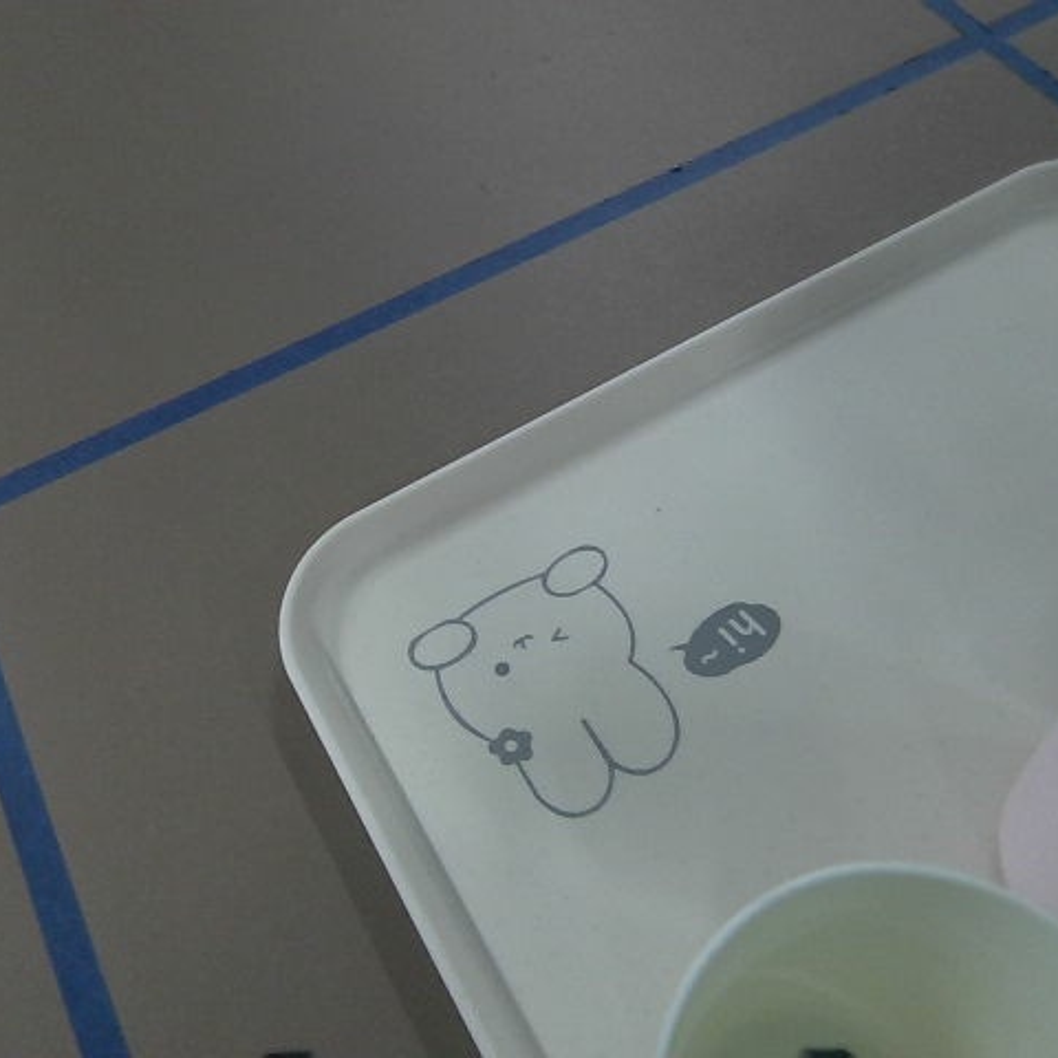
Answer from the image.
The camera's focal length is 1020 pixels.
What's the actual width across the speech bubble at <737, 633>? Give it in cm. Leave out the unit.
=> 1.5
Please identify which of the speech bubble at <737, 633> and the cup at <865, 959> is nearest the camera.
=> cup
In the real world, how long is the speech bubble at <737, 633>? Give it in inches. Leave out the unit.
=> 1.1
